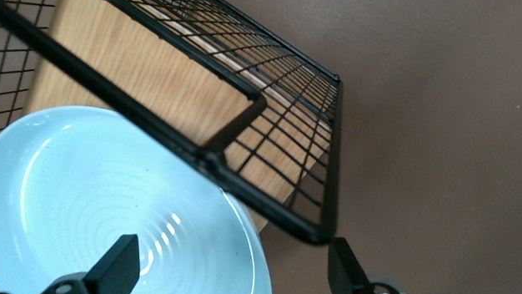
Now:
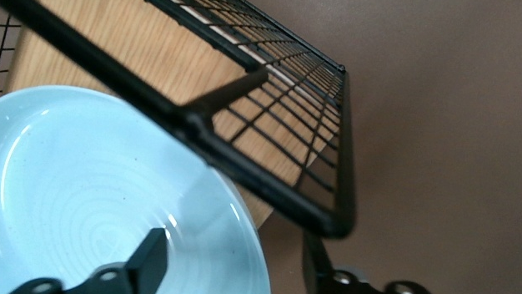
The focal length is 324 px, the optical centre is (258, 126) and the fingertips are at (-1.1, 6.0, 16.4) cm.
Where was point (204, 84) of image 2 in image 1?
[209, 103]
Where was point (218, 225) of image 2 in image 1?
[223, 228]
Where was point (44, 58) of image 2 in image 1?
[61, 80]
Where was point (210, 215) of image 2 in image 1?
[215, 220]
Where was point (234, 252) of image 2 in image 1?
[238, 254]
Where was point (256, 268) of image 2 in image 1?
[258, 269]
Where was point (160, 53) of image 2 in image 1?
[169, 75]
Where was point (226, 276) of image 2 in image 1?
[231, 276]
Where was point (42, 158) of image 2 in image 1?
[60, 170]
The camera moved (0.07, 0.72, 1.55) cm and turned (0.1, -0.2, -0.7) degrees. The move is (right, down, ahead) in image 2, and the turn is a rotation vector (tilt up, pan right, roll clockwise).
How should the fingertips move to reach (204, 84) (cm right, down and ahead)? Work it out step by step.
Match in image 1: (209, 103)
Lens distortion: small
Without the rotation = (209, 103) rotated by (-0.1, 0.2, 0.7) degrees = (210, 103)
Disparity in y = 103 − 84 = 19 px
Pixels from centre = 103 − 126 = -23 px
Depth = (focal length × move down − pixels from centre × move ahead) ÷ disparity = (324 × 0.72 − (-23) × 1.55) ÷ 19 = (233.28 − (-35.65)) ÷ 19 = 268.93 ÷ 19 = 14.2 cm
Right of the camera = (x − centre x) × depth ÷ focal length = (204 − 258) × 14.2 ÷ 324 = -2.4 cm
Down from the camera = (y − centre y) × depth ÷ focal length = (84 − 126) × 14.2 ÷ 324 = -1.8 cm
From the fingertips = (right, down, depth) − fingertips = (-2.4, -1.8, 14.2) − (-1.1, 6.0, 16.4) = (-1.3, -7.8, -2.2) cm
Is that point where the fingertips would close? no
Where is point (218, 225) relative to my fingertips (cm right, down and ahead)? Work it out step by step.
Match in image 1: (223, 228)
Lens distortion: small
Without the rotation = (223, 228) rotated by (-0.1, 0.2, 0.7) degrees = (223, 228)
Disparity in x = 223 − 218 = 5 px, too small to triangulate
Estimated depth ≈ 15.3 cm
Right of the camera = (x − centre x) × depth ÷ focal length = (218 − 258) × 15.3 ÷ 324 = -1.9 cm
Down from the camera = (y − centre y) × depth ÷ focal length = (225 − 126) × 15.3 ÷ 324 = 4.7 cm
From the fingertips = (right, down, depth) − fingertips = (-1.9, 4.7, 15.3) − (-1.1, 6.0, 16.4) = (-0.8, -1.3, -1.1) cm
Is that point where the fingertips would close? maybe
